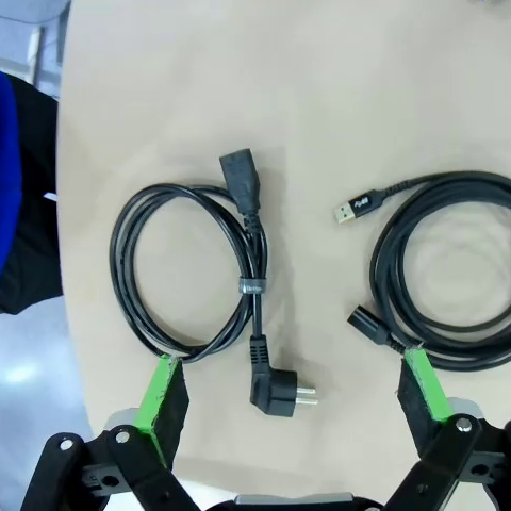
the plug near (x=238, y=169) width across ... 2 cm
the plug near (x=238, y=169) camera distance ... 26 cm
